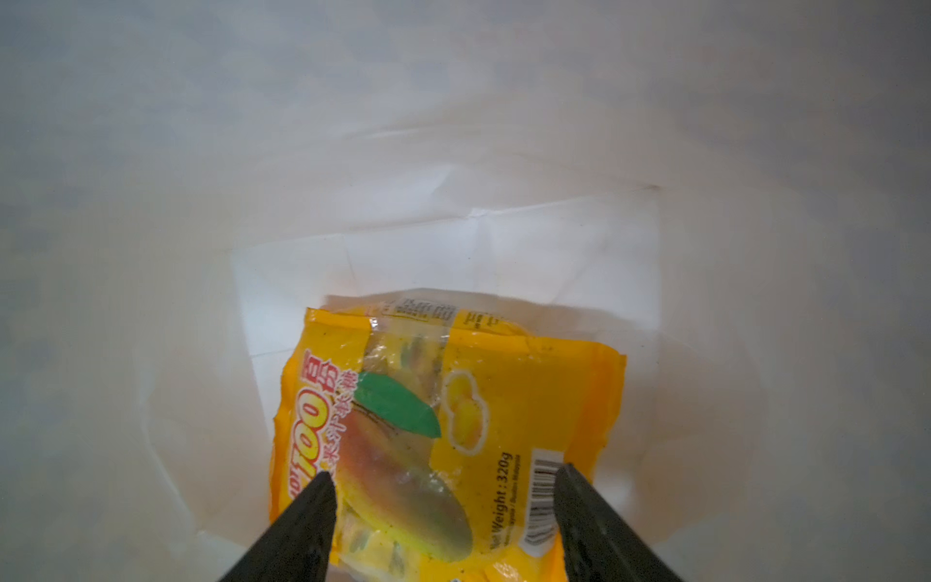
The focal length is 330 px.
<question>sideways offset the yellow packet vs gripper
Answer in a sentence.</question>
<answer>For the fingers to line up with the yellow packet, the hand should shift 0.3cm left.</answer>
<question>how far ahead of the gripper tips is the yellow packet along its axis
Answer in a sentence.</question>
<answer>Measured along the approach axis, the fingertips are short of the yellow packet by 3.8cm.</answer>
